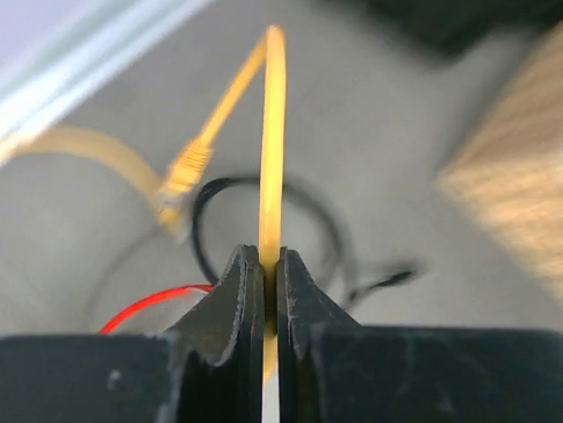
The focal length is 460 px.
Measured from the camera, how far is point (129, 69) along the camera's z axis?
370mm

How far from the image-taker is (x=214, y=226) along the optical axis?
1.234 ft

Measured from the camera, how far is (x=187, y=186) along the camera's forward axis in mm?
367

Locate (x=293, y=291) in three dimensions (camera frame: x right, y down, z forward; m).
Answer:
(0.003, 0.018, 0.104)

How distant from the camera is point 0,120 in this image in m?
0.358

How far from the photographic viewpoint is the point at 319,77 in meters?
0.402

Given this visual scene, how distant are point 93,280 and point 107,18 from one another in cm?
22.2

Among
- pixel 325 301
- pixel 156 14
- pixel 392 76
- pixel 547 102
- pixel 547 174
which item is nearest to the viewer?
pixel 325 301

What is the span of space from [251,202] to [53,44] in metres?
0.211

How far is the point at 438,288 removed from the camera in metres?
0.414

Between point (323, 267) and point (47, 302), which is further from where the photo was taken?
point (323, 267)

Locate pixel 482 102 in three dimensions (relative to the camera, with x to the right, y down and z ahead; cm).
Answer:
(19.3, -10.4, 43.5)

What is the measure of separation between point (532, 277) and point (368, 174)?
0.620 ft

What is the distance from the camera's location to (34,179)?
0.351 meters

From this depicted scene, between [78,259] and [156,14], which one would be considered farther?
[156,14]

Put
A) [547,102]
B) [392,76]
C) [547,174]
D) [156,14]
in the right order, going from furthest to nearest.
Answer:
1. [392,76]
2. [156,14]
3. [547,102]
4. [547,174]

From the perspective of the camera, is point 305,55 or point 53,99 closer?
point 53,99

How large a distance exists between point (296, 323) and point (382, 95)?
363mm

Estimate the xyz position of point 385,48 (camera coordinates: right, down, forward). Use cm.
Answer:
(9.6, -15.0, 41.7)

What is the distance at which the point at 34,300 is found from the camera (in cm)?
34.5

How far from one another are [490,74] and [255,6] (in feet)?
0.769

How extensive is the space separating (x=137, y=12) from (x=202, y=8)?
0.056 m

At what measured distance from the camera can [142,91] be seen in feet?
1.215
